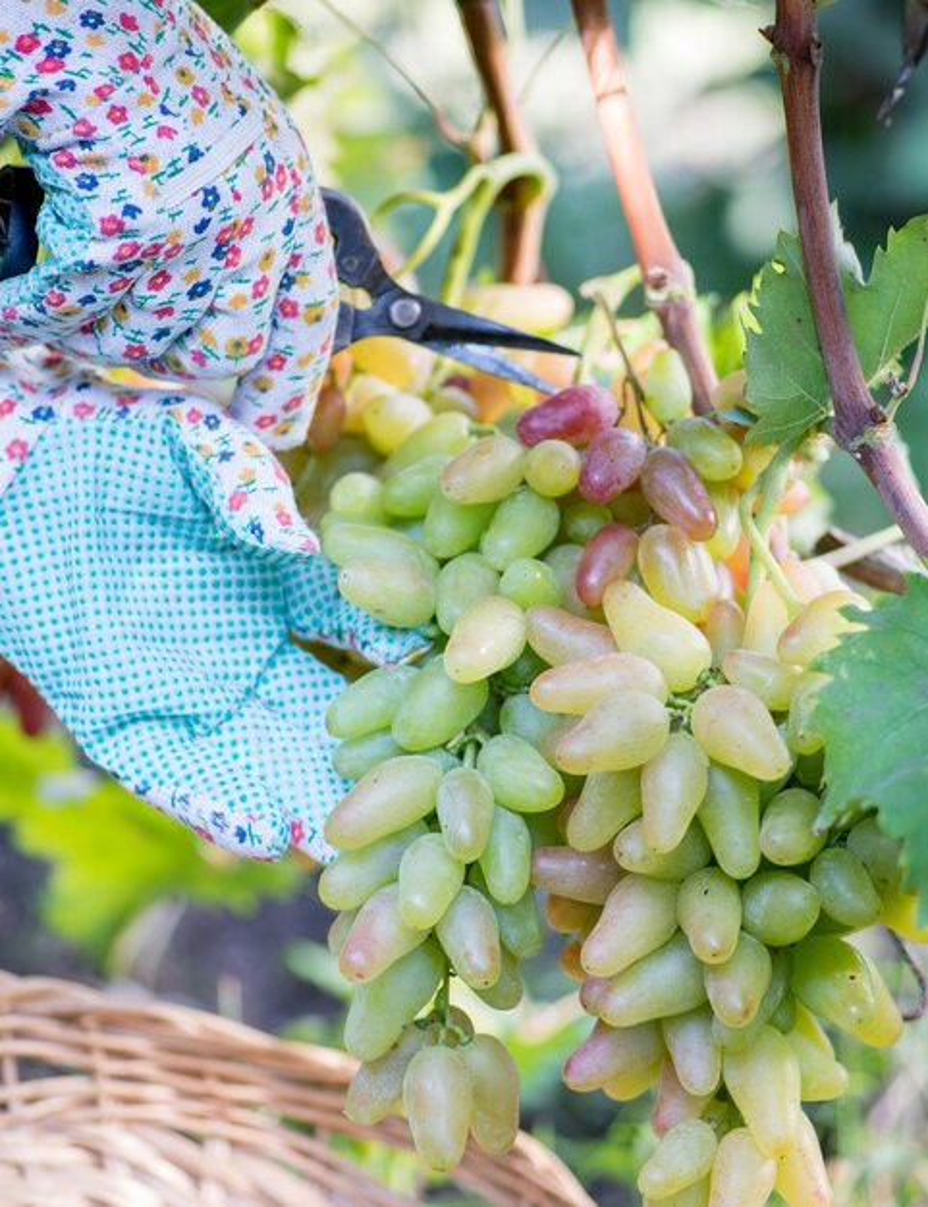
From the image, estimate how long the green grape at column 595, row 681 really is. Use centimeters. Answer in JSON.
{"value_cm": 3}

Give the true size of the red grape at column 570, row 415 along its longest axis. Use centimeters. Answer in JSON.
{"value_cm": 3}

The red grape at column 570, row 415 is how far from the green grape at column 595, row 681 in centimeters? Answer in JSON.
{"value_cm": 9}

